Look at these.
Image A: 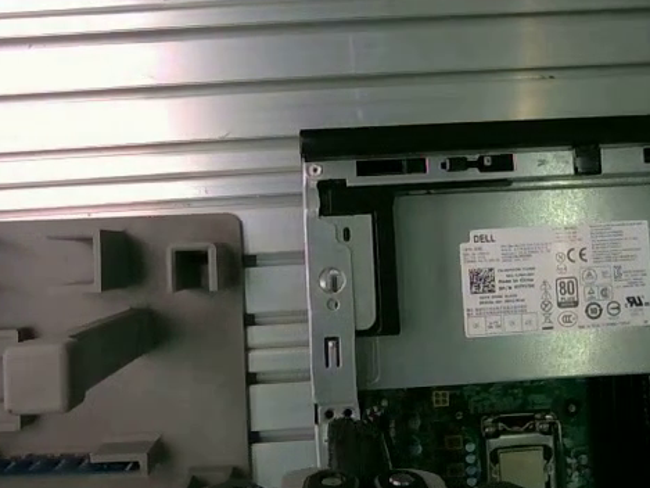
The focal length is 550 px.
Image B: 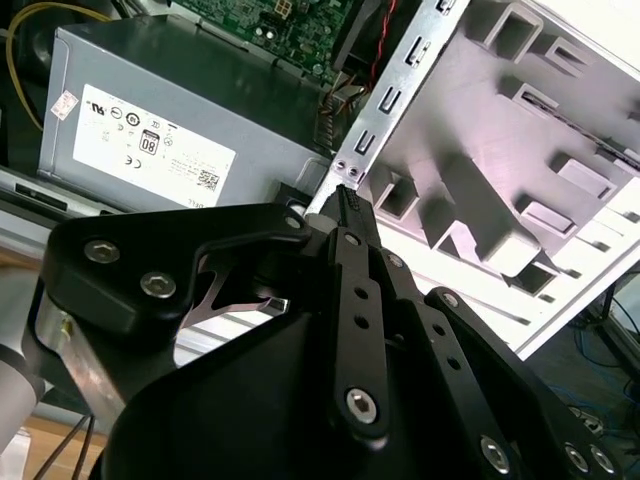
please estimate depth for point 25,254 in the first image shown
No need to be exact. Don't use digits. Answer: Thirty-seven centimetres.
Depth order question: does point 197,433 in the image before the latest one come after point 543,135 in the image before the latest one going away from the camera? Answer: Yes.
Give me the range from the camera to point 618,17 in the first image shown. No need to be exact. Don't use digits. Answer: Thirty-eight centimetres.
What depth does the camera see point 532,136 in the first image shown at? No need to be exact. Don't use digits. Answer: Twenty-one centimetres.
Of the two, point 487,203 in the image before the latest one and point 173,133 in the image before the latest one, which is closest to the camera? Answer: Point 487,203 in the image before the latest one.
